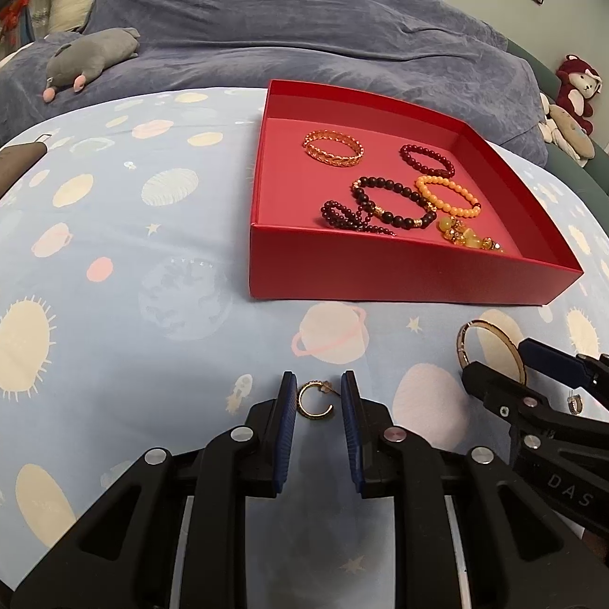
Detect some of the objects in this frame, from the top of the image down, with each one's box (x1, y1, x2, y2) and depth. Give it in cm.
red box: [249, 80, 582, 304], 11.9 cm
black bead bracelet: [400, 144, 455, 178], 26.2 cm
amber bracelet: [416, 176, 481, 218], 23.3 cm
black bead bracelet: [352, 177, 437, 230], 19.9 cm
yellow bead jewelry: [438, 216, 502, 252], 21.3 cm

